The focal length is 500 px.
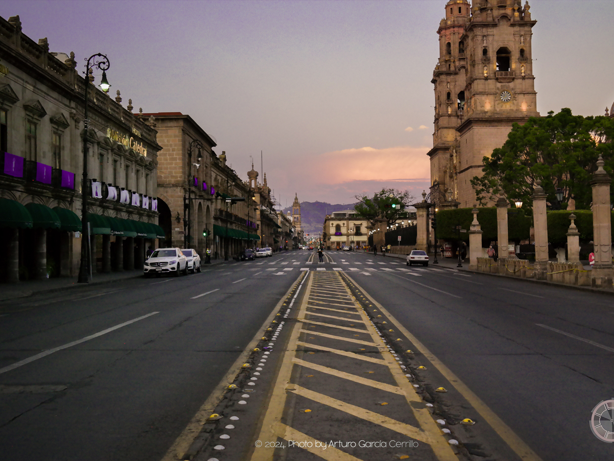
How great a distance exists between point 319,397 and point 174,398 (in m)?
1.62

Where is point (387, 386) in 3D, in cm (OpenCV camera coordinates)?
(97, 188, 604)

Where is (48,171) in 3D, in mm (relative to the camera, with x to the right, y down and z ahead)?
(-13737, -3125, 27222)

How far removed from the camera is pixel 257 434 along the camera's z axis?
455cm

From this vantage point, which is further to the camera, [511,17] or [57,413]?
[511,17]

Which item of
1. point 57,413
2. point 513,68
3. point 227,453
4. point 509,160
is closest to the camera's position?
point 227,453

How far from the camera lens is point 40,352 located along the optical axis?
27.1ft

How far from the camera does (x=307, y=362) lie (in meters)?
7.33

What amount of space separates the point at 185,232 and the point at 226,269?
15097 millimetres

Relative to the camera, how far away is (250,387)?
605cm

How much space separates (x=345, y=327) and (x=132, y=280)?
2102cm

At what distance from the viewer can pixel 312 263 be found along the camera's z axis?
52504 millimetres

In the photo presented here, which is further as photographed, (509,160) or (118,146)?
(509,160)

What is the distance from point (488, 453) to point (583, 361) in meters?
4.25

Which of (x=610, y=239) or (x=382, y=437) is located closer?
(x=382, y=437)

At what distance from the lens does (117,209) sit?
37.7m

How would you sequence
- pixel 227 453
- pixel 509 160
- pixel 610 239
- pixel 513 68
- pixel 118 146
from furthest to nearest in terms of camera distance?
pixel 513 68, pixel 509 160, pixel 118 146, pixel 610 239, pixel 227 453

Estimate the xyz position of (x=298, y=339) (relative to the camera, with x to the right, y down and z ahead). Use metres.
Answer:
(-0.15, 1.98, 9.19)

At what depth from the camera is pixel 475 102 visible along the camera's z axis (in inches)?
2667

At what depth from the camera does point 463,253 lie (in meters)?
57.4

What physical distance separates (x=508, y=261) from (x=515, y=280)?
3.57 metres

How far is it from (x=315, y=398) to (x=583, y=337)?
6504mm

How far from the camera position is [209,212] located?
6520 centimetres
